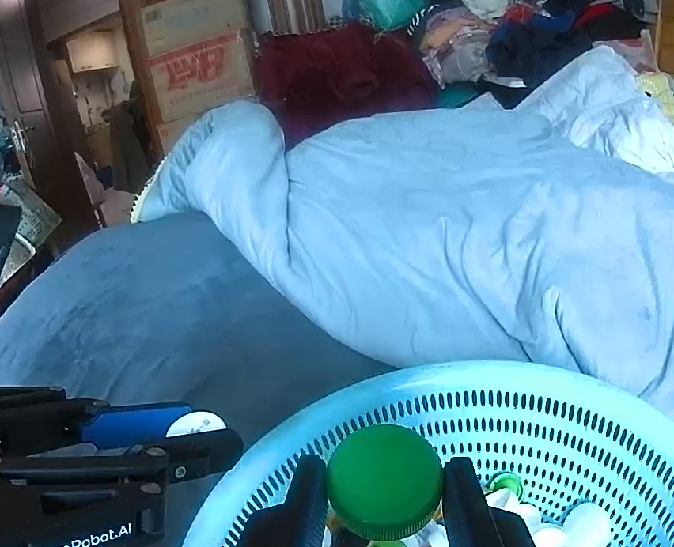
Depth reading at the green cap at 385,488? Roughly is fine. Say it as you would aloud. one hundred two millimetres
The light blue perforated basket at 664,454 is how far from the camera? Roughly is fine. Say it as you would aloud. two hundred fifty-five millimetres
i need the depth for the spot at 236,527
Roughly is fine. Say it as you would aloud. three hundred two millimetres
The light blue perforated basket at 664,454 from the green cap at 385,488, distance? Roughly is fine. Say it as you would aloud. two hundred sixty-eight millimetres
